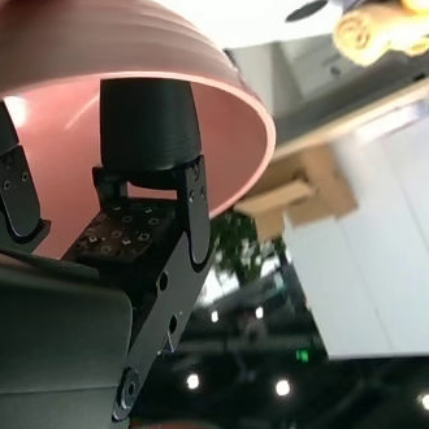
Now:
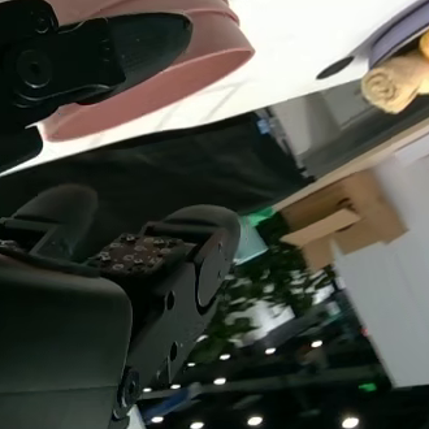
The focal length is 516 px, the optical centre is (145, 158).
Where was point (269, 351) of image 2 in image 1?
[214, 318]
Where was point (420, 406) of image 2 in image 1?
[349, 376]
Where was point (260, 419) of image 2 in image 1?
[199, 381]
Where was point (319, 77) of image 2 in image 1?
[288, 19]
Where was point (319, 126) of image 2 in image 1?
[282, 91]
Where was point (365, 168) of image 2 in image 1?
[324, 142]
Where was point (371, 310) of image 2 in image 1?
[314, 282]
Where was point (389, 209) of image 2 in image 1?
[343, 185]
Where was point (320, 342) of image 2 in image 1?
[262, 311]
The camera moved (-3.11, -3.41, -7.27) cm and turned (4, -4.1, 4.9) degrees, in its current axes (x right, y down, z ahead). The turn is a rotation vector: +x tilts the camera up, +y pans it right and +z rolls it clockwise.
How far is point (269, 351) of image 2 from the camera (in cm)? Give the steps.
Same point in image 1: (214, 318)
Lens distortion: small
With the camera's turn undone = (214, 318) rotated by (-4, 4.1, -4.9) degrees = (270, 352)
Disparity in x = 270 - 269 = 1 px, too small to triangulate
Estimated depth: about 484.8 cm
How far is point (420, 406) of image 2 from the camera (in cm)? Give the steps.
Same point in image 1: (349, 376)
Lens distortion: too large to triangulate
Estimated depth: about 407.7 cm
